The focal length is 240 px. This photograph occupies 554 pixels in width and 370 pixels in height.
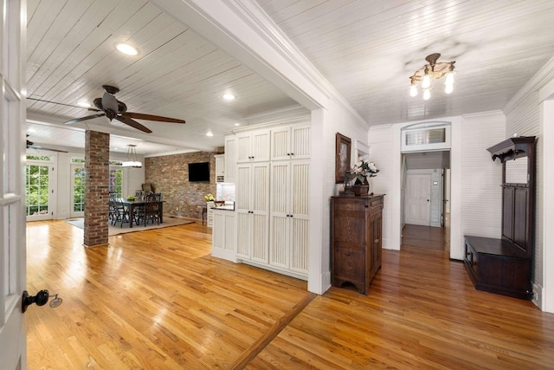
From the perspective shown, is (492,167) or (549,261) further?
(492,167)

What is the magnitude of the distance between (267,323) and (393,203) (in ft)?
11.6

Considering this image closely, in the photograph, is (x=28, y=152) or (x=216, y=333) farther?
(x=28, y=152)

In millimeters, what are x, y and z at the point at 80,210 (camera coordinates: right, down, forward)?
(-7413, 949, 8898)

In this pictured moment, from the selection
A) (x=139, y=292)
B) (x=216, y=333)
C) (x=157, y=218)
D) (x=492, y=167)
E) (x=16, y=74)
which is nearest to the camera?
(x=16, y=74)

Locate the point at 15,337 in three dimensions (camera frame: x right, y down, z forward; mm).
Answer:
(-795, 463, 715)

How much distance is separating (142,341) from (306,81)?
2.85 meters

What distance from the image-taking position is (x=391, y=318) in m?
2.36

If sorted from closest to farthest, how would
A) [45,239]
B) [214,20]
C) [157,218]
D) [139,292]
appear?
[214,20] < [139,292] < [45,239] < [157,218]

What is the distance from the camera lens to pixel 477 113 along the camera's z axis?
3980 mm

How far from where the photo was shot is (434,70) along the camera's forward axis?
2.26m

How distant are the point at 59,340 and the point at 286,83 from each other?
9.81 ft

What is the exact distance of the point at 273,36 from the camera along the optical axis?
1.87 metres

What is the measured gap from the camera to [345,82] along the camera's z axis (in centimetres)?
282

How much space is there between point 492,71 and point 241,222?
12.3 feet

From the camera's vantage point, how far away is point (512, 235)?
3338mm

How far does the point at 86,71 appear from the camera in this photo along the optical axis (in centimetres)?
269

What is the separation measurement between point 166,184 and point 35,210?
159 inches

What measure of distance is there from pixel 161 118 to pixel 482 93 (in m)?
4.33

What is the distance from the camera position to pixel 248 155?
382 cm

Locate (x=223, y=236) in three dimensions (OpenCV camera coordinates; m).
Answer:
(-0.95, 0.92, 4.19)

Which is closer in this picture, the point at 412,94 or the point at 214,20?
the point at 214,20

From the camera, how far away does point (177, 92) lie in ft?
10.8
